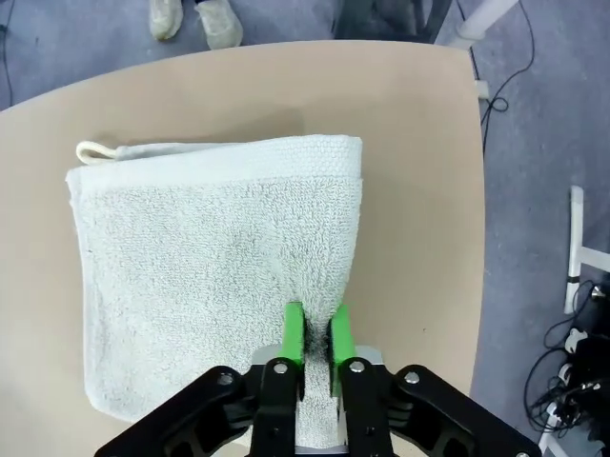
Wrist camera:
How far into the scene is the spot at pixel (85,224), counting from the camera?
17.9 cm
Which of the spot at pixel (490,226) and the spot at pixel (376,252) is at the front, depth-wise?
the spot at pixel (376,252)
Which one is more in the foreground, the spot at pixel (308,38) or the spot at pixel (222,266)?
the spot at pixel (222,266)
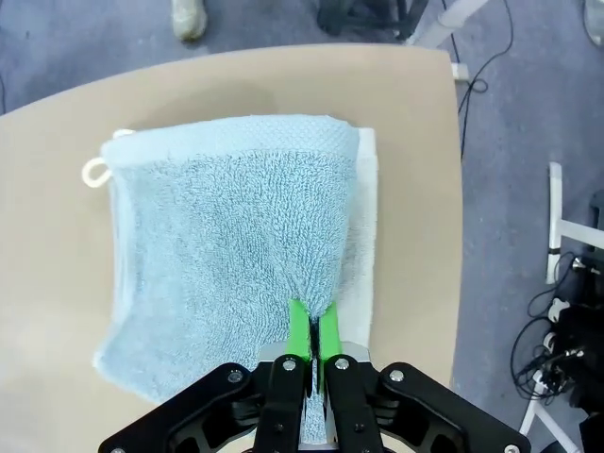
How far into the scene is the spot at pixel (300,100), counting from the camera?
23.3 cm
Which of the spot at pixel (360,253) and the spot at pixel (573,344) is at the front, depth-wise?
the spot at pixel (360,253)
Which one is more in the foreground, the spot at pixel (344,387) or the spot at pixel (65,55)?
the spot at pixel (344,387)
